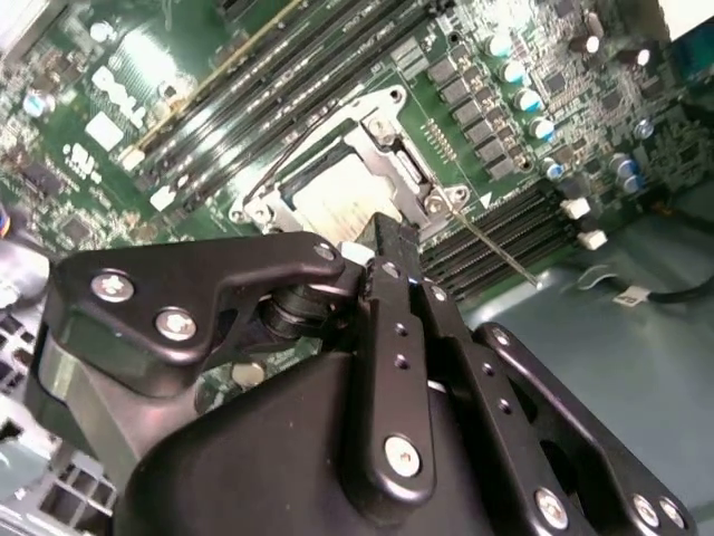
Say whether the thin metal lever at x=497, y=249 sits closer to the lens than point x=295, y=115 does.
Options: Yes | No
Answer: No
